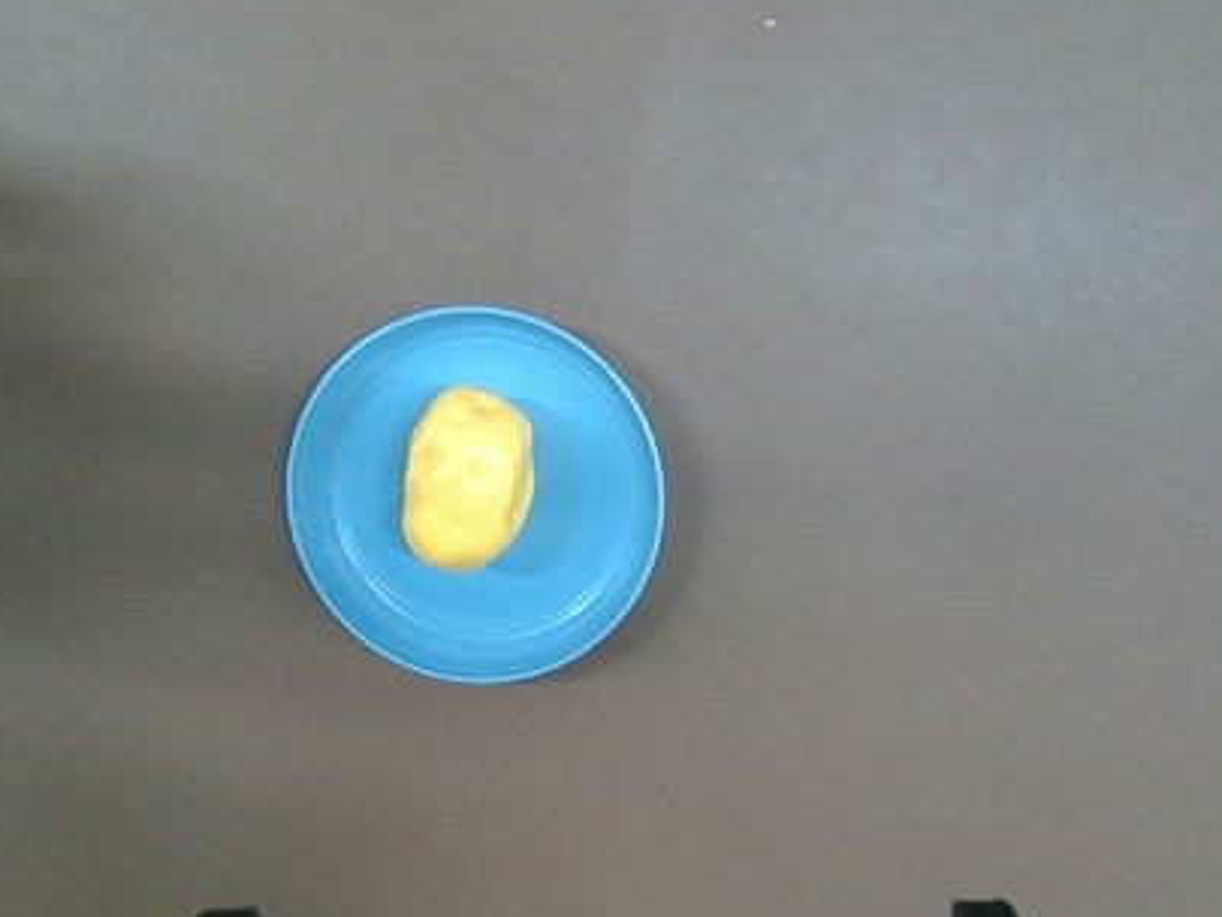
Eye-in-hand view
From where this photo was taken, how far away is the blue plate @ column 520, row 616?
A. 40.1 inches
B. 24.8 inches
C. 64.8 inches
B.
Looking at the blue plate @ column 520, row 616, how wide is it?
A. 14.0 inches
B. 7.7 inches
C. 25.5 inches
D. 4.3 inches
B.
